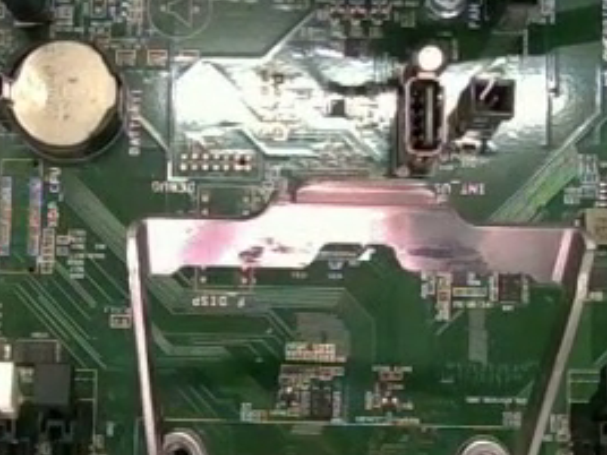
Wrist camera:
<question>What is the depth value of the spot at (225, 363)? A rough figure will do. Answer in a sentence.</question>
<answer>From where the picture was taken, the spot at (225, 363) is about 0.16 m away.</answer>
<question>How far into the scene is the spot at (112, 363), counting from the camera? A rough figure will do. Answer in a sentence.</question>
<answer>From the viewpoint of this photo, the spot at (112, 363) is 0.16 m away.</answer>
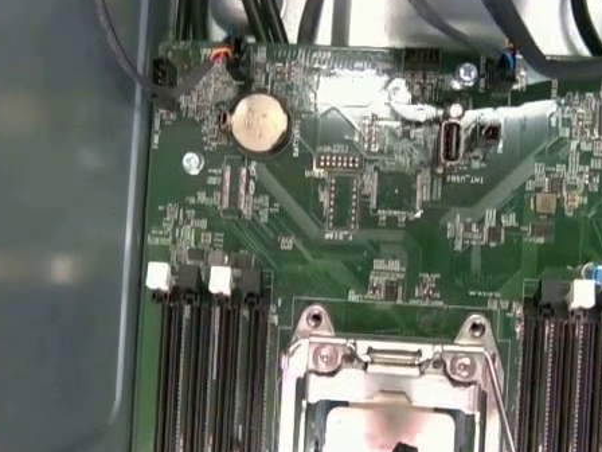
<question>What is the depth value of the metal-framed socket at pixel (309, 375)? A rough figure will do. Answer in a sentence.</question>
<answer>From where the picture was taken, the metal-framed socket at pixel (309, 375) is about 0.18 m away.</answer>
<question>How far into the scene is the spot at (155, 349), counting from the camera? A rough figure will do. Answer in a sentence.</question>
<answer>From the viewpoint of this photo, the spot at (155, 349) is 0.19 m away.</answer>
